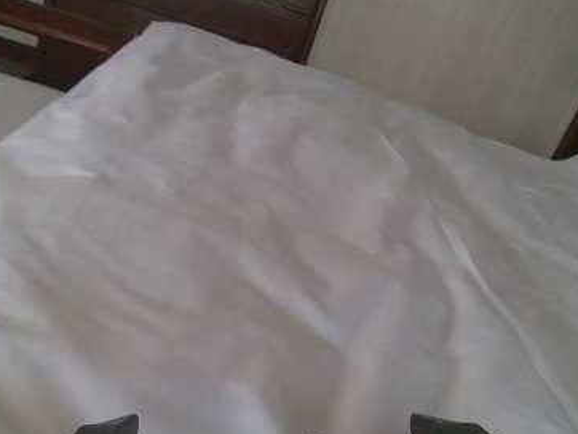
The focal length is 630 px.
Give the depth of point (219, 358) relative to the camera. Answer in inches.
12.4 in.

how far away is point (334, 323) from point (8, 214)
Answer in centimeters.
21.5 cm.

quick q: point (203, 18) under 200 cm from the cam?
No.

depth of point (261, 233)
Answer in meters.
0.476 m.

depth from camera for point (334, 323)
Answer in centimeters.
39.2 cm.

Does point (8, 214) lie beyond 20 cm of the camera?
Yes.

